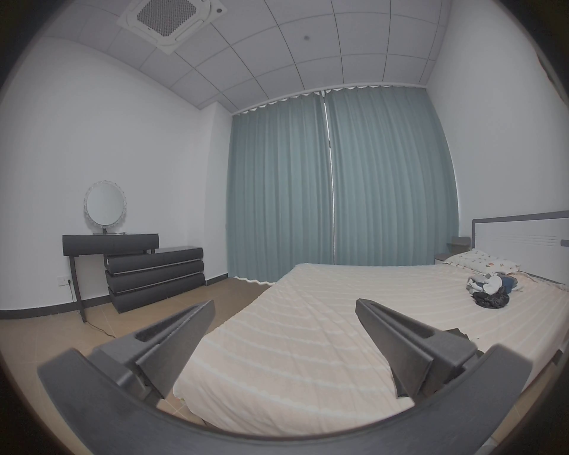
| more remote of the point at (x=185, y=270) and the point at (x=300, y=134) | point at (x=300, y=134) |
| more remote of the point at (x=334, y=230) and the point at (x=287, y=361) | point at (x=334, y=230) |
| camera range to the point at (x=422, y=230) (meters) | 1.47 |
